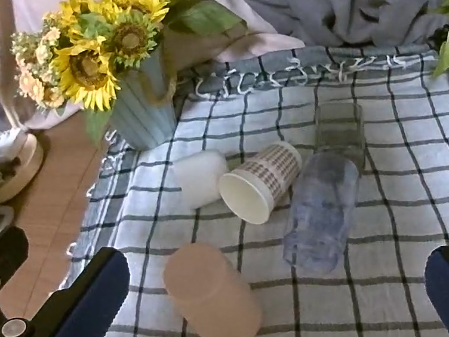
Query: Not the length, the width: how wide is the white cup at x=199, y=172?
Result: For the white cup at x=199, y=172, the width is 6.2 centimeters.
